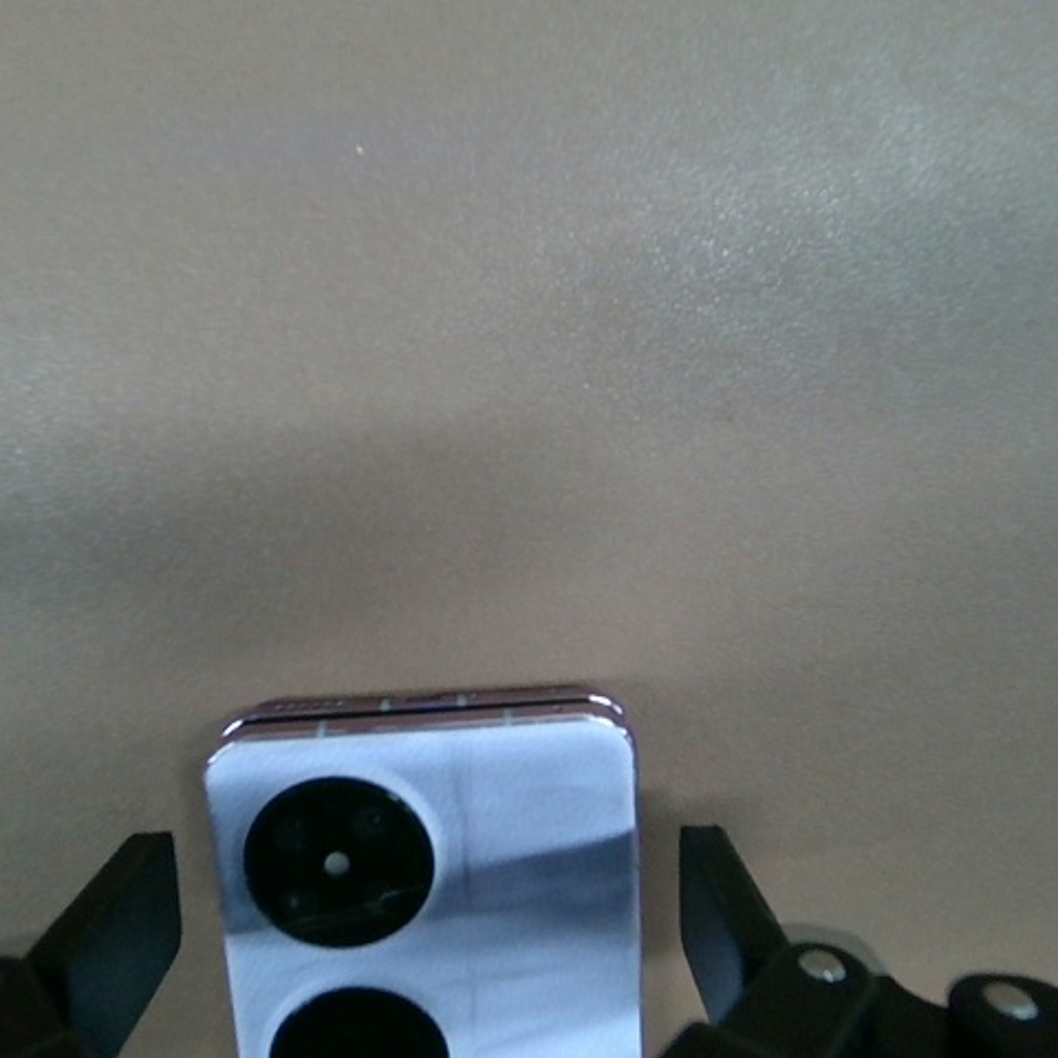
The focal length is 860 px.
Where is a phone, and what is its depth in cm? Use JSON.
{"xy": [419, 871], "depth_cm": 14.1}
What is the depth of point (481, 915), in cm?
14.4
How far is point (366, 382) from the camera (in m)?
0.14
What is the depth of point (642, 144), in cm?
13.9
